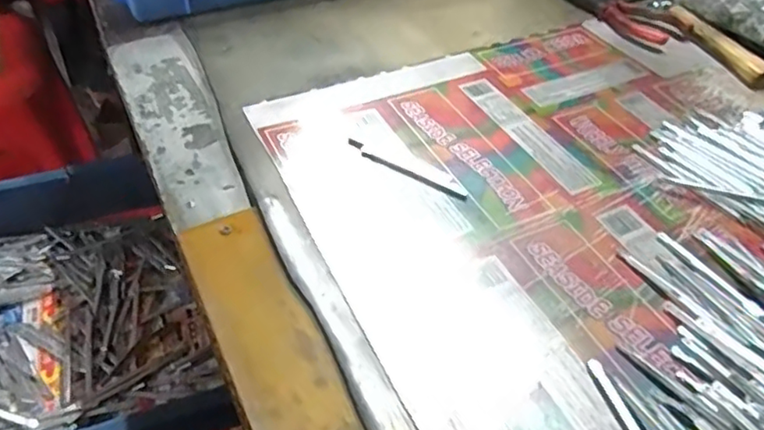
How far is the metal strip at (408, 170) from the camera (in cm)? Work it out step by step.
Edges: (347, 138), (465, 190)
Real size ~ 9.9 cm
Size in pixels = sqrt((465 - 347)**2 + (190 - 138)**2) = 129 px
Focal length ~ 610 px
Depth = focal length * real size / size in pixels = 610 * 9.9 / 129 = 46.8 cm
